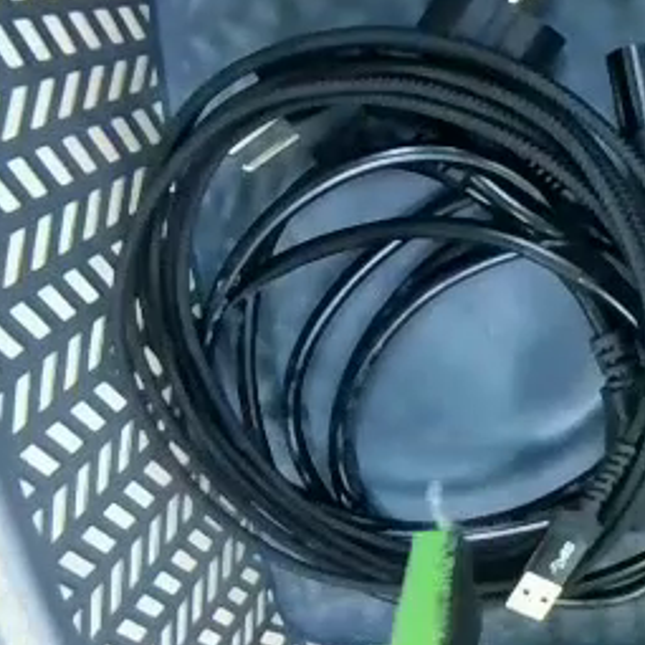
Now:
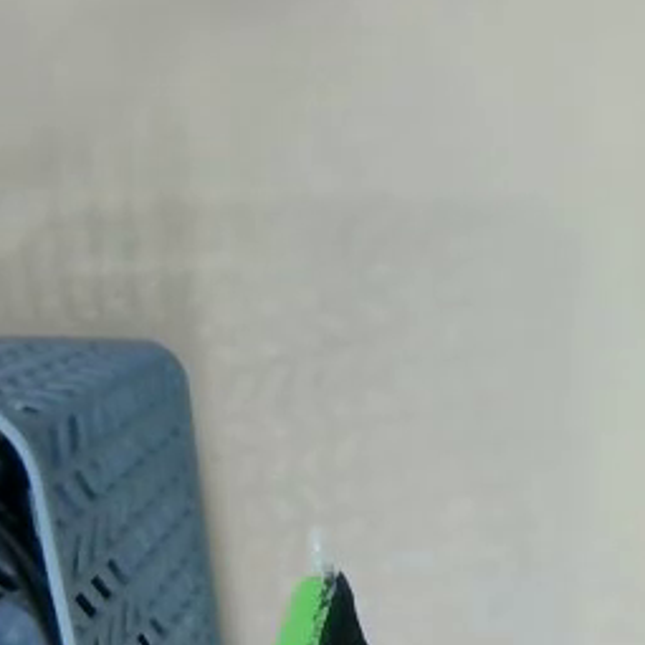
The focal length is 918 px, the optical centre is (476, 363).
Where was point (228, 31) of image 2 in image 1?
out of view
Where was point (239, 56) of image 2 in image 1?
out of view
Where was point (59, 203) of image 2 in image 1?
out of view
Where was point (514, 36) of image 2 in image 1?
out of view
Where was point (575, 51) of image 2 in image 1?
out of view
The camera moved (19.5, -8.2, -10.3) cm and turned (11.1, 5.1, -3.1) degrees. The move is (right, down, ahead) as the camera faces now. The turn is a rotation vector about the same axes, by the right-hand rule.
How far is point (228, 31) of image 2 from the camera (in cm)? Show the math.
Match in image 1: out of view, so can't triangulate
Depth ≈ 32.4 cm
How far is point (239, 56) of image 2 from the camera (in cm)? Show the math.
Match in image 1: out of view, so can't triangulate
Depth ≈ 32.6 cm
